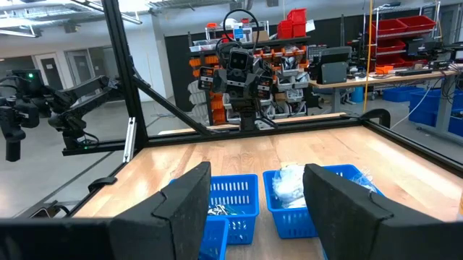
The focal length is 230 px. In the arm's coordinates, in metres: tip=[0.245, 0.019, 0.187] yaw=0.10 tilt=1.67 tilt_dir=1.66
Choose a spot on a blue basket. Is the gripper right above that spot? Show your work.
Blue basket: at (291, 219)
Going straight down, the gripper lands: below the image
Offset right in the image ≈ 0.048 m
Offset up in the image ≈ 0.164 m
Image right, in the arm's axes = (cos(yaw), sin(yaw)) = (cos(0.10), sin(0.10)) = (0.995, 0.100)
Image up, in the arm's axes = (-sin(yaw), cos(yaw)) = (-0.100, 0.995)
Move = offset right × image right + offset up × image up = 0.048 × (0.995, 0.100) + 0.164 × (-0.100, 0.995) = (0.031, 0.168) m
Target = tip + move = (0.245, 0.019) + (0.031, 0.168) = (0.276, 0.187) m
Length of the move = √(0.031² + 0.168²) = 0.171 m
Lined up (within 0.02 m)? 0.171 ≥ 0.02, so no
